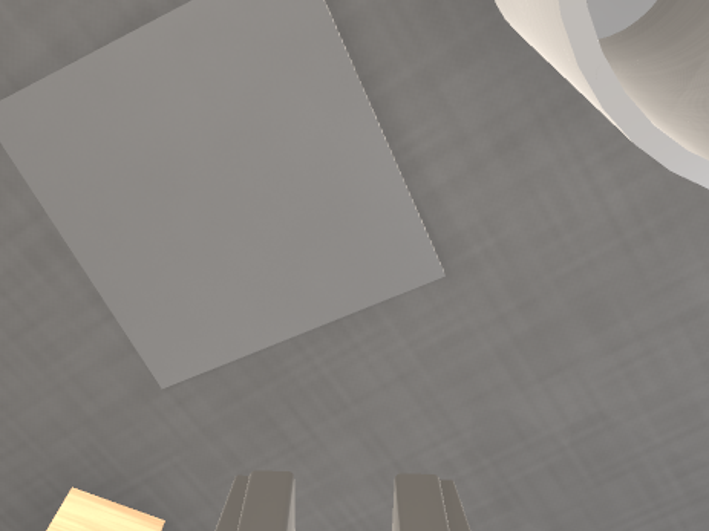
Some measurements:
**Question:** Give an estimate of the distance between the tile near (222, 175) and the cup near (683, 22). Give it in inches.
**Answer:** They're about 4.7 inches apart.

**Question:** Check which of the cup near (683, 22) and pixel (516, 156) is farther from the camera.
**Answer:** Pixel (516, 156) is further.

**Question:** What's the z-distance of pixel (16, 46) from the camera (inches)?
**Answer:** Depth: 6.7 inches.

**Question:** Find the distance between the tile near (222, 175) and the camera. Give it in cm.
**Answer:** Close to 17.9 centimeters.

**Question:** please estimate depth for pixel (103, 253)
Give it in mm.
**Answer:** Estimated at 188 millimeters.

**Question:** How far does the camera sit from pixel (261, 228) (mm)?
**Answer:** It's roughly 185 millimeters from the lens.

